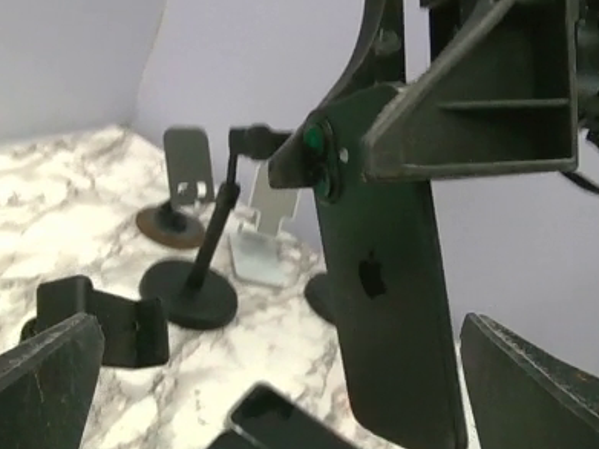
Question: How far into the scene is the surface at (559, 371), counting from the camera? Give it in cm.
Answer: I'd say 10.1 centimeters.

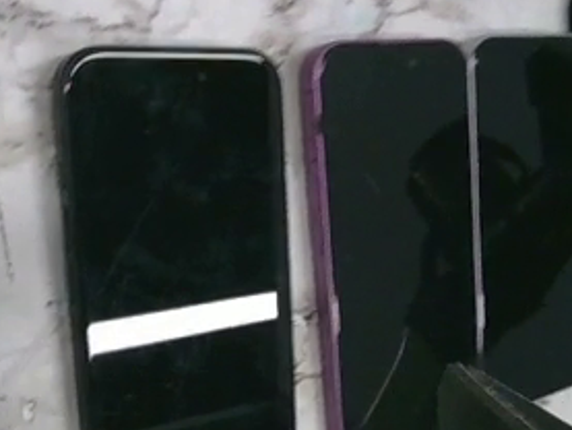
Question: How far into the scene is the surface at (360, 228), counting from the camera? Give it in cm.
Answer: I'd say 27.2 centimeters.

